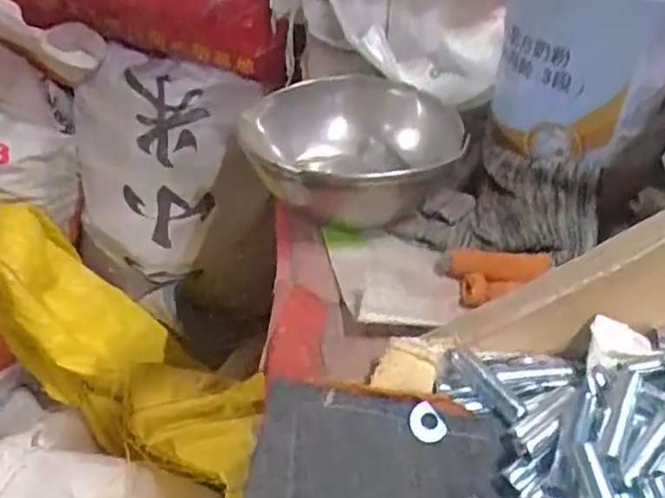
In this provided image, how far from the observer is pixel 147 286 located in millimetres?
974

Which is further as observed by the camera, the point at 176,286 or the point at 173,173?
the point at 176,286

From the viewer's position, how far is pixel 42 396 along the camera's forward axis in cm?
89.3

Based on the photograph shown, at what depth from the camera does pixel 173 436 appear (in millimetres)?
710

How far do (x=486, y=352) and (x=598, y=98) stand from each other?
0.20m

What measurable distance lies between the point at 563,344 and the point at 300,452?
0.15 m

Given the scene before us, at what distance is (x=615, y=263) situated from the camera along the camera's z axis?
324 millimetres

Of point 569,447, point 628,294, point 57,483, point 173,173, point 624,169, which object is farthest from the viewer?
point 173,173

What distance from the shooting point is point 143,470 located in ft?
2.30

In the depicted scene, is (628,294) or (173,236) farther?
(173,236)

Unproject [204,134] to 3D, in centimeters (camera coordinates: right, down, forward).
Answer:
(-16.5, -14.8, 87.3)

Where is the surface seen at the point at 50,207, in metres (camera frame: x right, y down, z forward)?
(-0.390, -0.057, 0.936)

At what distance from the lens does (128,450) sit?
2.446 ft

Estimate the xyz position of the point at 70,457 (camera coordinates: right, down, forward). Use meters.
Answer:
(-0.277, 0.221, 0.716)

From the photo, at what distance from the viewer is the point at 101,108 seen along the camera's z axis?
32.99 inches

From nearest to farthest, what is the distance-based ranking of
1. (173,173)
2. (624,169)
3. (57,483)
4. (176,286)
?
(624,169) → (57,483) → (173,173) → (176,286)

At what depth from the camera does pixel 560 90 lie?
0.45 metres

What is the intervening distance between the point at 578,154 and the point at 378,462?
26.6cm

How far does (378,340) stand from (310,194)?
0.11m

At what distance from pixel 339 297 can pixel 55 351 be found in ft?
1.73

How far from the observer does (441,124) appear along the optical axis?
0.52m

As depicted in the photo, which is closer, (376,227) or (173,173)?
(376,227)

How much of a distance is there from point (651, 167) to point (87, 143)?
703 millimetres
